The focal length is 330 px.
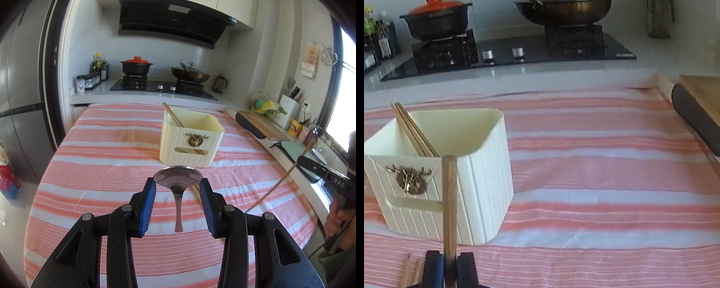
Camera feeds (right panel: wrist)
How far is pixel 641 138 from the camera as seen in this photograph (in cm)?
58.1

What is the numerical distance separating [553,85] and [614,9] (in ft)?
2.187

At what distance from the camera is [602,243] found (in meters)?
0.369

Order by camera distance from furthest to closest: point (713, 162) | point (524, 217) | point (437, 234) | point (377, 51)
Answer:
point (377, 51) → point (713, 162) → point (524, 217) → point (437, 234)

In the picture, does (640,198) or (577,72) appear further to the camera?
(577,72)

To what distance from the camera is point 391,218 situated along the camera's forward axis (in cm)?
38.0

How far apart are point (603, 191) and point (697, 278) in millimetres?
186

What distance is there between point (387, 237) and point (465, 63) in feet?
2.171

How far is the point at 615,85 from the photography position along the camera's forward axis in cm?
80.2

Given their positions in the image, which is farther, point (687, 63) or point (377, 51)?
point (377, 51)

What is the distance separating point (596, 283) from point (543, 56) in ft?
2.407

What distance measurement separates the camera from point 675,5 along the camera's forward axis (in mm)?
1052

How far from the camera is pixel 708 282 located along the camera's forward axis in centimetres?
30.5

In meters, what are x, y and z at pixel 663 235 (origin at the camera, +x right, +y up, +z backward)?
(0.155, -0.106, -0.373)

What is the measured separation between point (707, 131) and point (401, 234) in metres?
0.515

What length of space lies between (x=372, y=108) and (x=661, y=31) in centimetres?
106.5

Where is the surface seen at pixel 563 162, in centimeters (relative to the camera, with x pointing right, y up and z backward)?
(3.5, -2.9, -52.1)

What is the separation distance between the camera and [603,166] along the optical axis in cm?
50.4

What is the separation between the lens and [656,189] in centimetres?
45.1

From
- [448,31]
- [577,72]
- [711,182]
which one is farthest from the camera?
[448,31]

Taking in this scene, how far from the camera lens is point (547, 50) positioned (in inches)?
38.86

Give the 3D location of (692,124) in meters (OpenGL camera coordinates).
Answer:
(0.295, 0.041, -0.581)

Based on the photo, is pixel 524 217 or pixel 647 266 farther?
pixel 524 217
